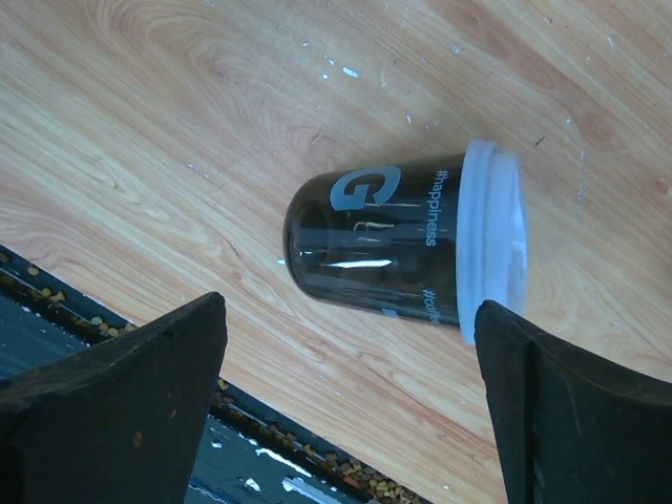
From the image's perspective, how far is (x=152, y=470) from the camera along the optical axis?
0.102 meters

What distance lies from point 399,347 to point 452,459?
99mm

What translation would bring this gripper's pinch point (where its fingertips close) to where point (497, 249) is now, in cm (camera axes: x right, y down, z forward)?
(5.4, -1.8, 0.9)

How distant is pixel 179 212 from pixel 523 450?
0.232 m

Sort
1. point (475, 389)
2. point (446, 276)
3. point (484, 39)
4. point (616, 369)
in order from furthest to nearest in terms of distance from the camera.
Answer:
point (475, 389)
point (484, 39)
point (446, 276)
point (616, 369)

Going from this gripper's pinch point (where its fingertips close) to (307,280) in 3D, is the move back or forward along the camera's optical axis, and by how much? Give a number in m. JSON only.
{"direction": "forward", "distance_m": 0.051}

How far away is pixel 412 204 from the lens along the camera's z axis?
16.8cm

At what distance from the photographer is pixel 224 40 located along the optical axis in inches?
9.26

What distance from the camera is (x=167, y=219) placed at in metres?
0.276

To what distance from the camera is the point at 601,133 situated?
0.224m

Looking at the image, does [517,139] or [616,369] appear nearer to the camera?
[616,369]

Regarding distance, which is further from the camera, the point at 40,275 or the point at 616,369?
the point at 40,275

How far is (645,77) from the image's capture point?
0.212 metres

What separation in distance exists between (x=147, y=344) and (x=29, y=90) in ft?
0.760

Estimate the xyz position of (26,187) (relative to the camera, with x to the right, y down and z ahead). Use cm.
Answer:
(-18.5, -3.9, 28.2)

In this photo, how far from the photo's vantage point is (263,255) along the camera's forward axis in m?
0.276

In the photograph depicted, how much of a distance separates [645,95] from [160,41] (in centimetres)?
25.1

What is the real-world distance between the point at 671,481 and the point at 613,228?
22.3 centimetres

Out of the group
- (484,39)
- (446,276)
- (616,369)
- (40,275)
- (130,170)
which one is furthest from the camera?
(40,275)

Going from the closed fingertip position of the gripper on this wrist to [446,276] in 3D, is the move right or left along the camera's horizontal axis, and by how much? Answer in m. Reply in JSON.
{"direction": "right", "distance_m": 0.036}

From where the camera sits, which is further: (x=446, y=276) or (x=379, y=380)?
(x=379, y=380)

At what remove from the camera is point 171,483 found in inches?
4.40

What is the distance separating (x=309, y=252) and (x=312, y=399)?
0.154m

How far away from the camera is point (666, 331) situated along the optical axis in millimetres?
257

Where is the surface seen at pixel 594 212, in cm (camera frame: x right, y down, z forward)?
(14.3, -2.2, 23.9)

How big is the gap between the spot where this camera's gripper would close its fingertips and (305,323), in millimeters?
145

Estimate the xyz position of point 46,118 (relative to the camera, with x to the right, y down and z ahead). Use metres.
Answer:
(-0.163, -0.076, 0.264)
